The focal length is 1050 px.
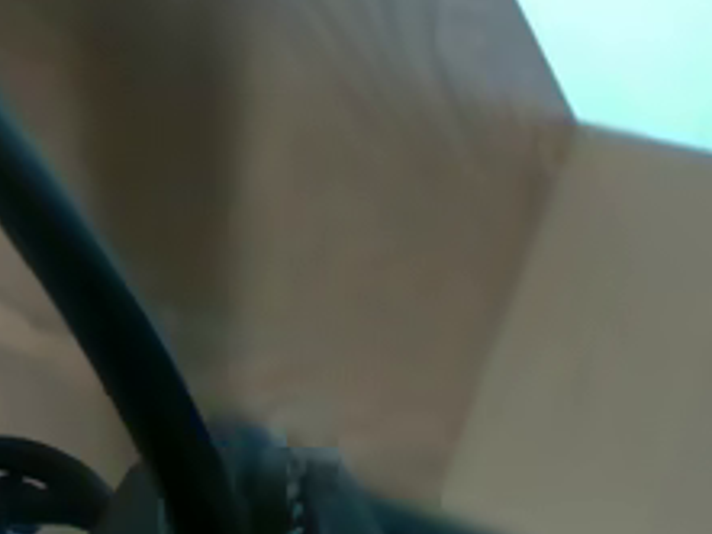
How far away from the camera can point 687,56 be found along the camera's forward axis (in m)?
0.777

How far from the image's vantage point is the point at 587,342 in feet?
3.175

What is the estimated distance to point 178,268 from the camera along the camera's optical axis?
1.631 ft

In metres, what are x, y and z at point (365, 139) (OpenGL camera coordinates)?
(0.005, 0.077, -0.633)

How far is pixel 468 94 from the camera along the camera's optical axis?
2.493 ft

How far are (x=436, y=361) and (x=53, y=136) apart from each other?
20.68 inches

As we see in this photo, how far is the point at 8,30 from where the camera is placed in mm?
354

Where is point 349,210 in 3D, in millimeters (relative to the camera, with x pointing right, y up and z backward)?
(-5, 35, -645)

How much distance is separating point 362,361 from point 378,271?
66 millimetres

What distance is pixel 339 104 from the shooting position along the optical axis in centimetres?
58.9

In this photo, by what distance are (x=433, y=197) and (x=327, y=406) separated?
0.167 meters

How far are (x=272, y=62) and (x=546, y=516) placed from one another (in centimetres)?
56.9

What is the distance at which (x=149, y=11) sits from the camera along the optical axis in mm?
419

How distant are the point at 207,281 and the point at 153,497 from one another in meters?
0.444

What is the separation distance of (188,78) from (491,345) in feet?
1.941

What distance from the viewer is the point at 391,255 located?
723mm

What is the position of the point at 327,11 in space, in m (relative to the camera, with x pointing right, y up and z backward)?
(-0.016, 0.136, -0.546)

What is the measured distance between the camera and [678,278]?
956mm
